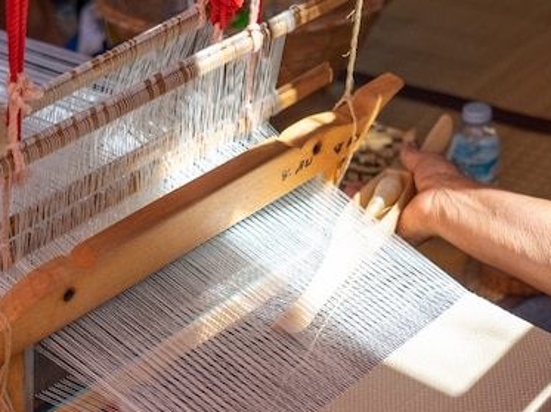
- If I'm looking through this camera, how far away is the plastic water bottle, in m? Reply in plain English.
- Looks like 2.60m.
